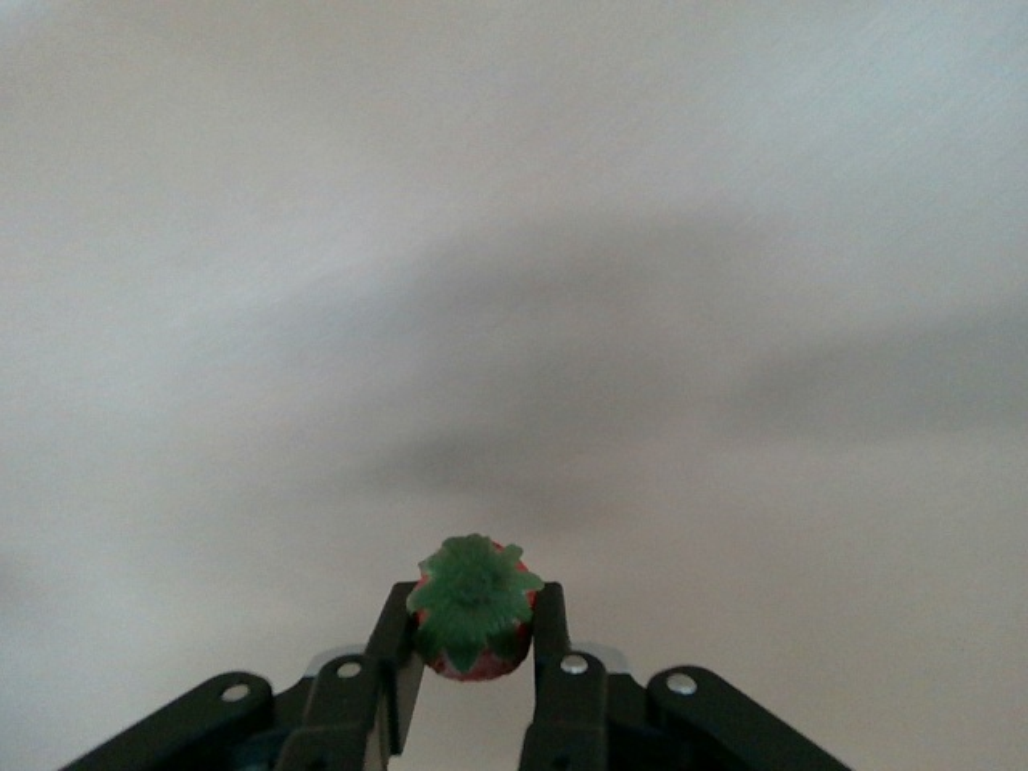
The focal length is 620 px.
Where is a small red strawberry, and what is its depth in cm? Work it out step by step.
Pixel: (473, 598)
Edges: (455, 677), (487, 538)
Apparent span = sqrt((487 - 455)**2 + (677 - 538)**2) = 143 px
True span ~ 3.5 cm
Distance from the camera = focal length * true span / apparent span = 620 * 3.5 / 143 = 15.2 cm
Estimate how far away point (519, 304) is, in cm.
26.5
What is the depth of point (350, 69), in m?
0.254
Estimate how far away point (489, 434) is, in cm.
28.7
